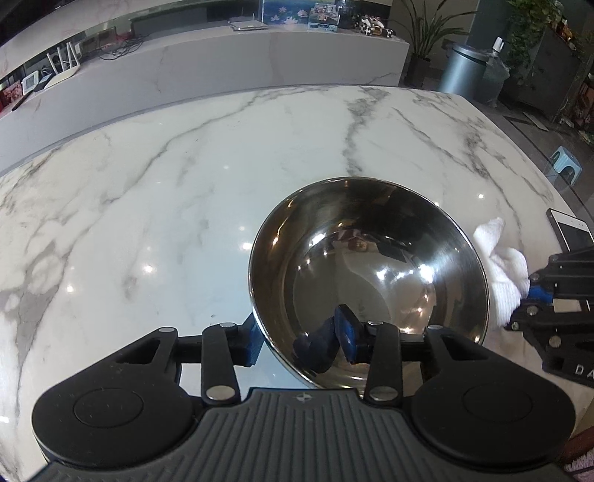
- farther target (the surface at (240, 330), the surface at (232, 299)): the surface at (232, 299)
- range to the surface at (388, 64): 125.3 centimeters
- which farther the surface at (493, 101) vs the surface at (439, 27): the surface at (493, 101)
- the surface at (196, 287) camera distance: 19.1 centimeters
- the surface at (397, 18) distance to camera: 118.7 centimeters
